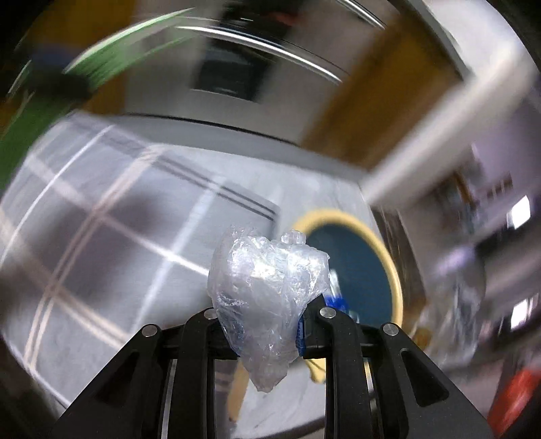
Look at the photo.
Q: Which has the larger distance to the camera, the spot at [398, 211] or the spot at [153, 68]? Format: JSON
A: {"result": "spot at [398, 211]"}
Q: Give me the depth of the spot at [130, 187]. [cm] Format: JSON
A: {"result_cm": 23.9}
Q: In terms of depth, which comes first from the camera: the spot at [277, 346] or the spot at [328, 62]? Format: JSON
A: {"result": "spot at [277, 346]"}
Q: The spot at [137, 220] is how far from the spot at [328, 62], in cm? Format: JSON
A: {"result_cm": 54.2}
Q: The spot at [137, 220] or the spot at [374, 295], which one's closer? Format: JSON
A: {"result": "spot at [137, 220]"}
